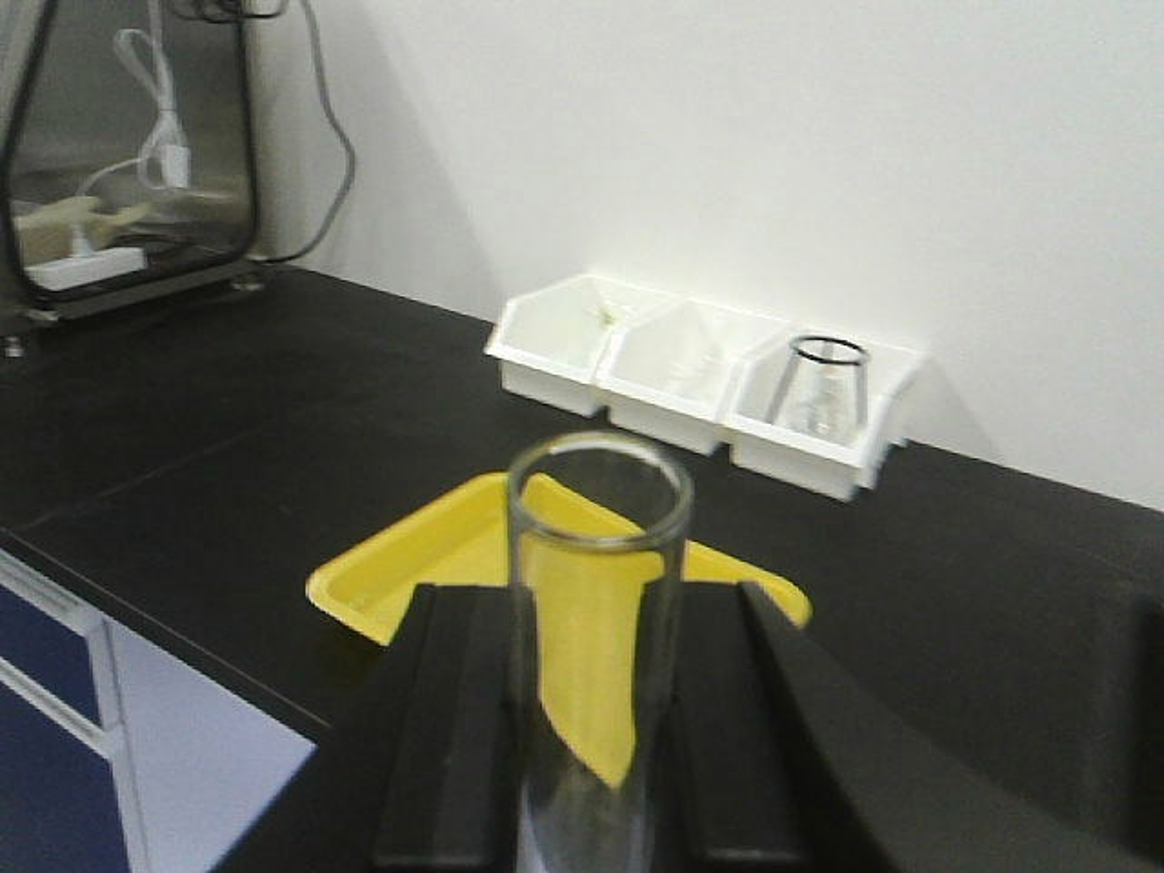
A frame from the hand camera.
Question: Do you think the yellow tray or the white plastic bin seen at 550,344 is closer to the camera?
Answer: the yellow tray

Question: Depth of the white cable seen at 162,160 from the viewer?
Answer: approx. 1.257 meters

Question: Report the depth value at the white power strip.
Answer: approx. 1.226 meters

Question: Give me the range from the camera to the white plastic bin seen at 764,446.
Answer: approx. 0.961 meters

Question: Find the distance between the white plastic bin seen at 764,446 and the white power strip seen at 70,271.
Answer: approx. 0.954 meters

